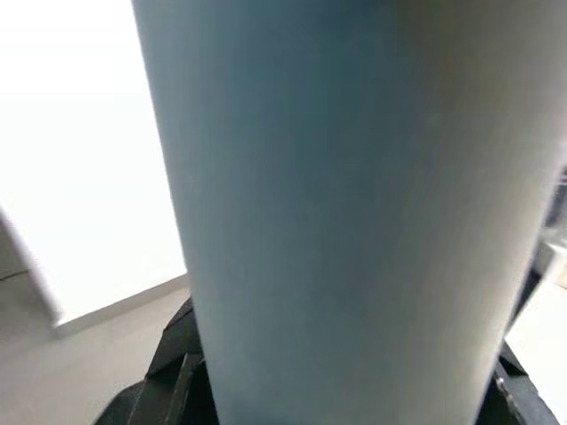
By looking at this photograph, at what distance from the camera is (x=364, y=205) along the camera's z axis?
0.152 ft

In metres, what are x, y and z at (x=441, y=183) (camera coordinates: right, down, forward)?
(0.020, -0.003, 0.046)

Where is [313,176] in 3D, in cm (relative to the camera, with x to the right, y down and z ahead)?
(0.4, -0.4, 4.6)

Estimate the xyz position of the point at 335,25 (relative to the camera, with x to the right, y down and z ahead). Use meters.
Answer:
(0.006, -0.021, 0.041)

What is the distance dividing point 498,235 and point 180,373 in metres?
0.057

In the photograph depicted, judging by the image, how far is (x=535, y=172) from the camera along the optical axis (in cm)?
4.8

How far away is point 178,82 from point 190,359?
0.160ft

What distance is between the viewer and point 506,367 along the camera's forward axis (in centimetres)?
6.7

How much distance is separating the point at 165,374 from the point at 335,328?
3.5cm

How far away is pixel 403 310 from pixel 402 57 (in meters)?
0.034

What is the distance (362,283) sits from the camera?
50mm

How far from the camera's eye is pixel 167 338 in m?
0.081

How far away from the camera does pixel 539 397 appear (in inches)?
2.51

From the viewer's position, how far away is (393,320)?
51mm

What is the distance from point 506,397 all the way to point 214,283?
0.178 ft

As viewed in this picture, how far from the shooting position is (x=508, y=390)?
0.063 m

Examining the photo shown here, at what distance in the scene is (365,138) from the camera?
44 millimetres
